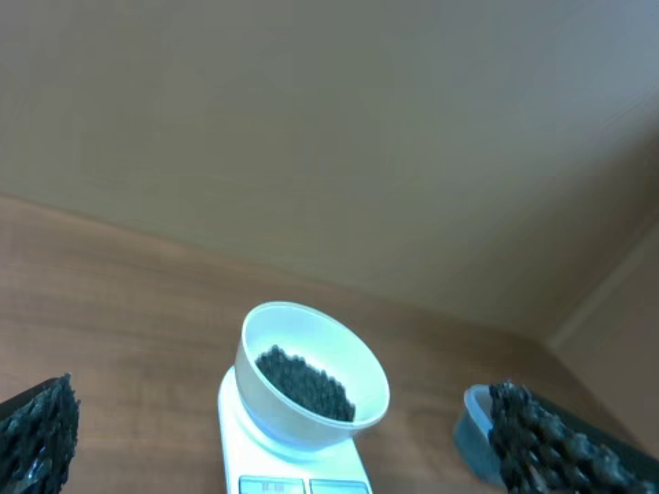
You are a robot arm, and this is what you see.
To line the gripper up with the scale at pixel (269, 467), it needs to move 0.02 m left.
Measured at the fingertips, my distance to the bowl at pixel (287, 324) is 0.42 m.
The fingertips would draw even with the scale at pixel (269, 467) after a forward move of 0.21 m.
